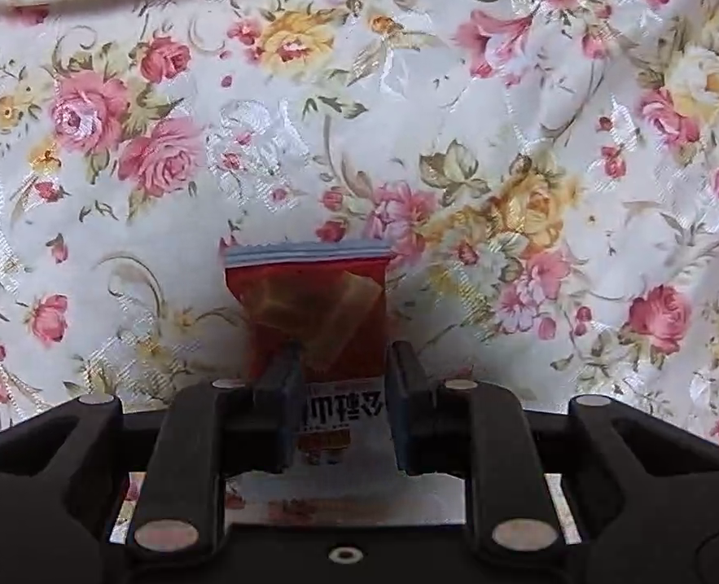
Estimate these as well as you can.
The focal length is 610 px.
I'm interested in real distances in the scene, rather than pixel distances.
Prompt: How far is it from point (46, 183) over to point (317, 98)?
Response: 92 mm

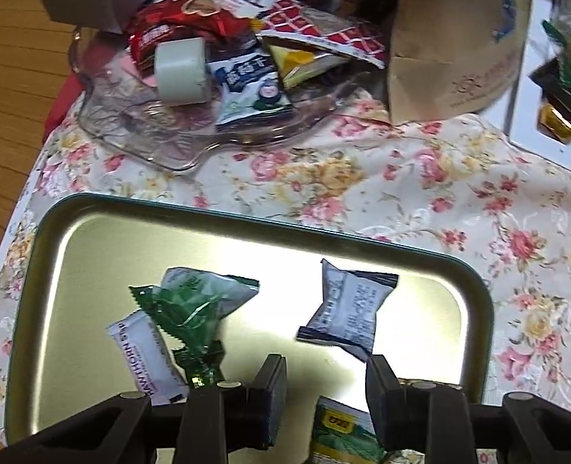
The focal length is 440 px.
Prompt: How far is it from point (178, 189) over to point (250, 359)?
Response: 124 mm

